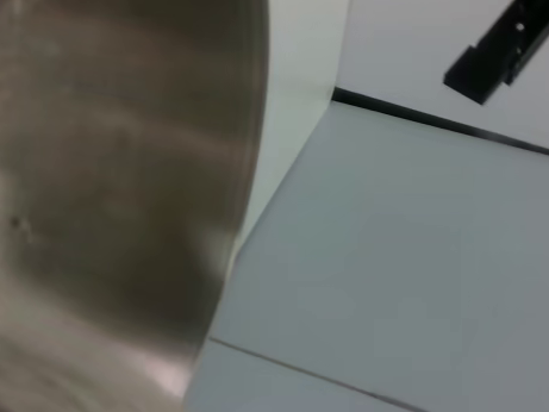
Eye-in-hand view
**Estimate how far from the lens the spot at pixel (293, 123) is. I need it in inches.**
28.8 inches

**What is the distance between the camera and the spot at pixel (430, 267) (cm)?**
66.7 centimeters

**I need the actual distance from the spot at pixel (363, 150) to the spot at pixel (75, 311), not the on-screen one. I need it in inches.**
22.5 inches

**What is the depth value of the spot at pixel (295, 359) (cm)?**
57.4 centimeters

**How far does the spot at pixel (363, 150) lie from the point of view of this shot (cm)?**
81.1 centimeters

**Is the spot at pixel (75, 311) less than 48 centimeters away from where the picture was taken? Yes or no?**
yes

